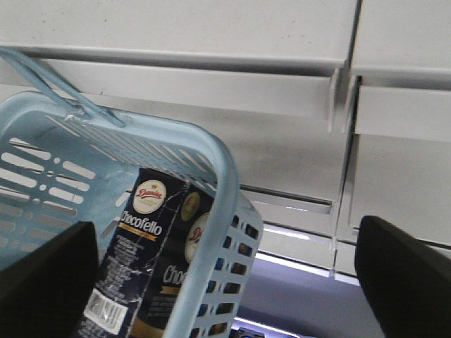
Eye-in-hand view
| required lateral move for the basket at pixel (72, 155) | left |
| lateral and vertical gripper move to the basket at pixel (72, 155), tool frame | 172 millimeters to the left and 69 millimeters down |
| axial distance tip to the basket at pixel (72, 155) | 274 millimeters |
